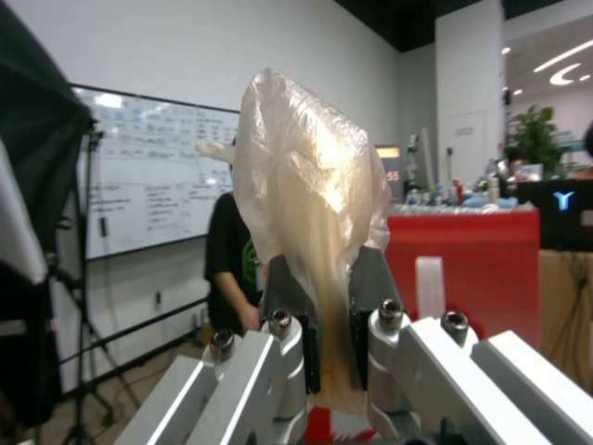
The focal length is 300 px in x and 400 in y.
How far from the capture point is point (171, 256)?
259.7 cm

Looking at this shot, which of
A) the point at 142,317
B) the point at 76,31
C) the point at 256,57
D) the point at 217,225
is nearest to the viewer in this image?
the point at 217,225

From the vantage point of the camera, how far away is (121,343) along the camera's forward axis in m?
2.317

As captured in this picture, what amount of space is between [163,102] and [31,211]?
5.562ft

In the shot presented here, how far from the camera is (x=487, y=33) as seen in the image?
15.818 feet

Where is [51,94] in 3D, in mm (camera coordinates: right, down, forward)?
(-766, -313, 932)

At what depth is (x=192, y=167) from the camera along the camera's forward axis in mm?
2558

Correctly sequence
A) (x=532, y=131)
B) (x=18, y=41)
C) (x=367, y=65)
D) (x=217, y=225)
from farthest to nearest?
(x=367, y=65), (x=532, y=131), (x=217, y=225), (x=18, y=41)

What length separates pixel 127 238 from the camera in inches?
85.43

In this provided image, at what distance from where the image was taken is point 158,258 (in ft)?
8.234

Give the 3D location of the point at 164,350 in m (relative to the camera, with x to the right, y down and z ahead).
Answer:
(-1.127, 0.791, 2.578)

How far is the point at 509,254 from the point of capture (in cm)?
27.8

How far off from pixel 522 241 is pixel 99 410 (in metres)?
2.397

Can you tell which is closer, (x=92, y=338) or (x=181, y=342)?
(x=92, y=338)

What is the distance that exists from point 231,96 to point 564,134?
5.225 meters

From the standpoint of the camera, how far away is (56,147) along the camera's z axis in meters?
0.948

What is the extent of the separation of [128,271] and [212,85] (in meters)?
1.442

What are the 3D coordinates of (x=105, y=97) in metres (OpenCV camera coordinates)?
(-1.314, -0.671, 2.055)

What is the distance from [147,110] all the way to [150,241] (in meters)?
0.748

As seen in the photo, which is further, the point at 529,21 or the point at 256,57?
the point at 529,21

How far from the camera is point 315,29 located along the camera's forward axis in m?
4.022

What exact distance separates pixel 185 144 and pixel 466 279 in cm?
253.4
